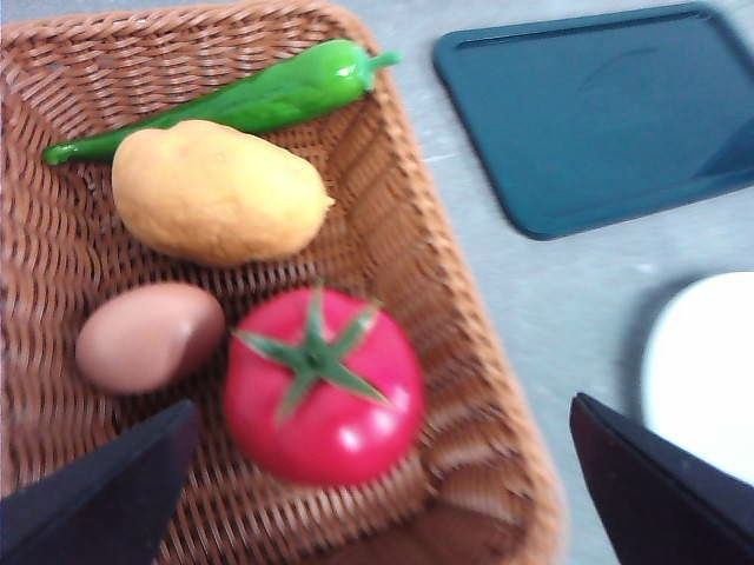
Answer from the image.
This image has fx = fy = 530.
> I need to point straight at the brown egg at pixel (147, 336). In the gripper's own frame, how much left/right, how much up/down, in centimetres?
10.0 cm left, 2.8 cm down
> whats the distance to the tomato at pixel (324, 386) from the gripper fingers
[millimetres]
77 mm
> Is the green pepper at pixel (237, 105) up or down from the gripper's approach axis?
up
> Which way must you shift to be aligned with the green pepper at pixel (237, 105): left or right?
left
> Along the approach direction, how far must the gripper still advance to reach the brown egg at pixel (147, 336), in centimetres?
9.6 cm
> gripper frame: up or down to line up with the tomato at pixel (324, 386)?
down
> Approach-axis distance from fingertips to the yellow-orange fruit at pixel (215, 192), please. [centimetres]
12.6 cm
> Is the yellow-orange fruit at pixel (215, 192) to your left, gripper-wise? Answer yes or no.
yes
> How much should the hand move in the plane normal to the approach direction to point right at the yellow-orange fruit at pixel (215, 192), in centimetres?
7.5 cm left, 2.7 cm up
